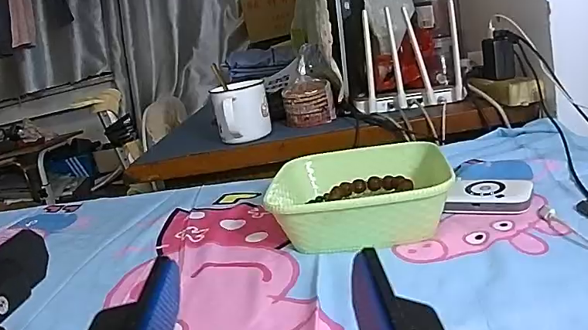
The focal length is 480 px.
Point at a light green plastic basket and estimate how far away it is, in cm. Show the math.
Pixel: (395, 219)
Opposite edges: (269, 210), (449, 188)
Size in the image = sqrt((449 - 269)**2 + (210 - 188)**2) = 181 px
Actual size ~ 15.2 cm
Depth = focal length * actual size / size in the image = 480 * 15.2 / 181 = 40.3 cm
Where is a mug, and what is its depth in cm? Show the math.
Pixel: (241, 107)
Opposite edges: (235, 83), (247, 142)
Size in the image = sqrt((247 - 235)**2 + (142 - 83)**2) = 60 px
Actual size ~ 9.3 cm
Depth = focal length * actual size / size in the image = 480 * 9.3 / 60 = 74.4 cm
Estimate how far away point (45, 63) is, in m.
2.068
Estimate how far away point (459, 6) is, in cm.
97.4
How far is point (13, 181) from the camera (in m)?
1.852
